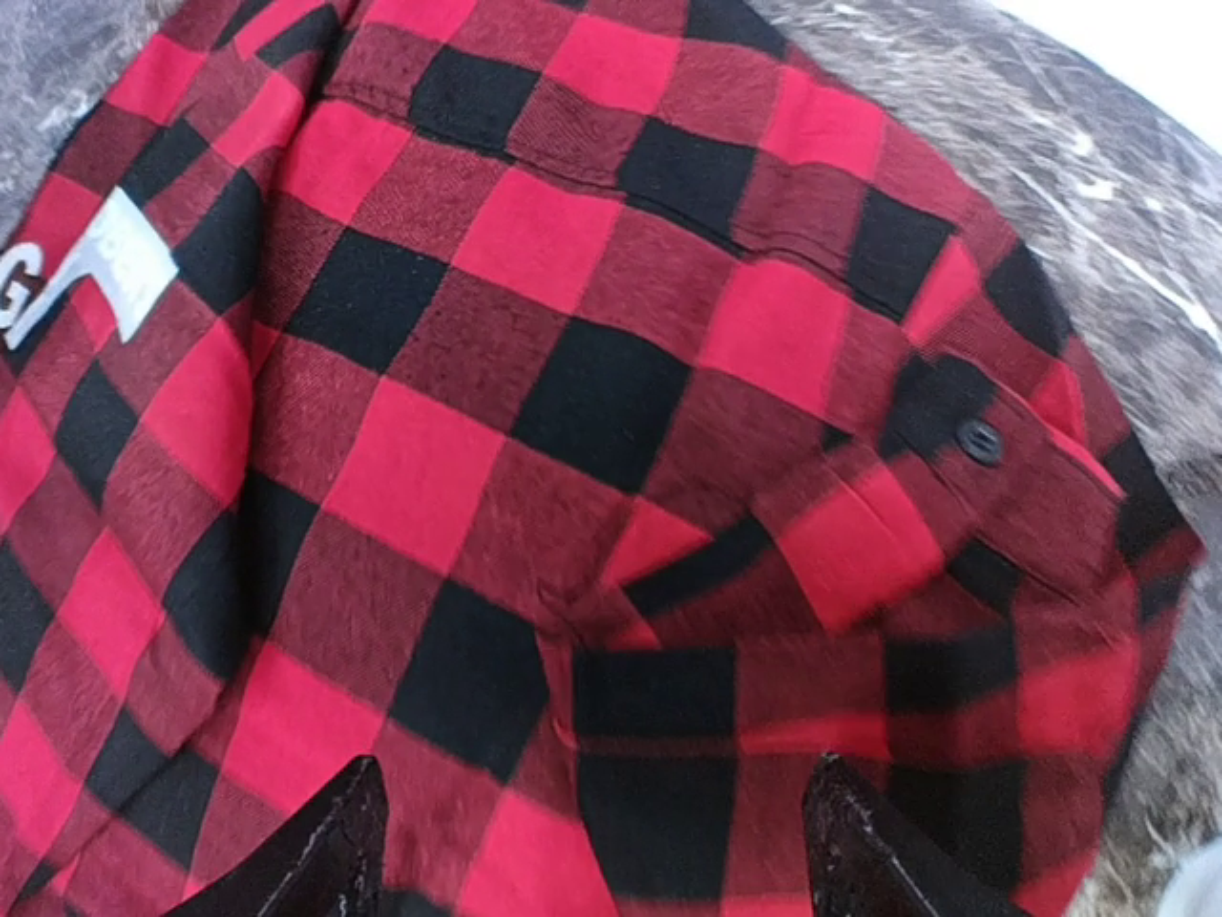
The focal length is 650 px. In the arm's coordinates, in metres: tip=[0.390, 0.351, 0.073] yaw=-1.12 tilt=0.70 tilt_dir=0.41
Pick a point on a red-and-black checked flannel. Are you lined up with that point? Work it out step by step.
Red-and-black checked flannel: pixel (596, 440)
Spot straight below the gripper: (590, 733)
Gap right in the picture ≈ 0.003 m
Gap up in the picture ≈ 0.074 m
Picture right, in the arm's axes = (cos(yaw), sin(yaw)) = (cos(-1.12), sin(-1.12)) = (0.436, -0.900)
Picture up, in the arm's axes = (-sin(yaw), cos(yaw)) = (0.900, 0.436)
Move = gap right × picture right + gap up × picture up = 0.003 × (0.436, -0.900) + 0.074 × (0.900, 0.436) = (0.068, 0.030) m
Target = tip + move = (0.390, 0.351) + (0.068, 0.030) = (0.458, 0.381) m
Length of the move = √(0.068² + 0.030²) = 0.074 m
Lined up (within 0.02 m)? 0.074 ≥ 0.02, so no
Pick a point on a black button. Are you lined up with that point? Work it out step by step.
Black button: pixel (982, 440)
Spot straight below the gripper: (590, 733)
Gap right in the picture ≈ 0.102 m
Gap up in the picture ≈ 0.068 m
Picture right, in the arm's axes = (cos(yaw), sin(yaw)) = (cos(-1.12), sin(-1.12)) = (0.436, -0.900)
Picture up, in the arm's axes = (-sin(yaw), cos(yaw)) = (0.900, 0.436)
Move = gap right × picture right + gap up × picture up = 0.102 × (0.436, -0.900) + 0.068 × (0.900, 0.436) = (0.106, -0.062) m
Target = tip + move = (0.390, 0.351) + (0.106, -0.062) = (0.496, 0.289) m
Length of the move = √(0.106² + (-0.062)²) = 0.123 m
Lined up (within 0.02 m)? 0.123 ≥ 0.02, so no
